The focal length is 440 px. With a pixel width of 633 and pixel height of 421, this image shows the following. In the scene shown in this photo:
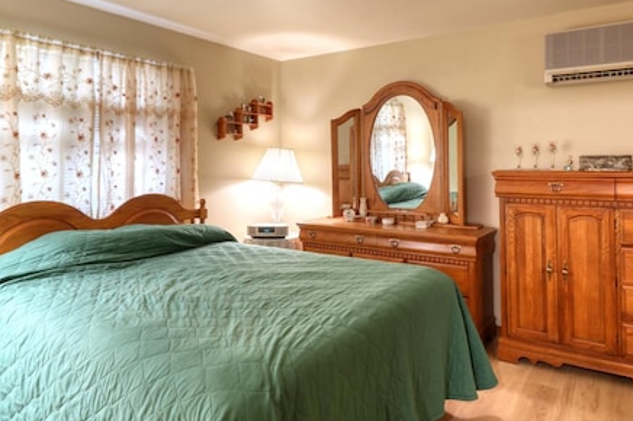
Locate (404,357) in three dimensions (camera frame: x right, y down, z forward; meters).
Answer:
(0.35, 0.58, 1.76)

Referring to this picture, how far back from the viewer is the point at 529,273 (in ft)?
9.17

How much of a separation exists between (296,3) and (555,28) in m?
1.87

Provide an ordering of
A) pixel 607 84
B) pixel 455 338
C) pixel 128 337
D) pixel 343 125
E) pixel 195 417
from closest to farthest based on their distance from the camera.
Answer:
pixel 195 417
pixel 128 337
pixel 455 338
pixel 607 84
pixel 343 125

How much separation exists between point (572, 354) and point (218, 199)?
2968 mm

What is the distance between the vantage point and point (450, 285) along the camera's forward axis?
2.25 meters

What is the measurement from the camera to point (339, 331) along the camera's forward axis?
156 centimetres

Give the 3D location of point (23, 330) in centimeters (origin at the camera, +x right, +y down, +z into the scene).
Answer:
(-108, 44, 184)

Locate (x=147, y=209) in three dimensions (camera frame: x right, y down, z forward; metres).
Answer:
(-1.19, -0.02, 3.34)

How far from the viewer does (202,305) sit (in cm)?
187

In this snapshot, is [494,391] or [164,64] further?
[164,64]

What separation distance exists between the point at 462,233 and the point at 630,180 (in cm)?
114

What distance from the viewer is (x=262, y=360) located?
1.37 metres

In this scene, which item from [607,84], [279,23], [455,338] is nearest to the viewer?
[455,338]

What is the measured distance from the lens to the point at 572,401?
2414mm

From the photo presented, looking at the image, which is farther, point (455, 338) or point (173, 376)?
point (455, 338)

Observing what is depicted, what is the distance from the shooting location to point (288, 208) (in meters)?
4.61

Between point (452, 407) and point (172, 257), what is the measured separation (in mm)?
1830

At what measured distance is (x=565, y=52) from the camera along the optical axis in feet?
8.99

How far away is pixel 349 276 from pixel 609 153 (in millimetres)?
2085

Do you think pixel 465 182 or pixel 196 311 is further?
pixel 465 182

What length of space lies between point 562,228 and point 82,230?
3.04 m

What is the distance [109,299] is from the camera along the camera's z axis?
197 centimetres
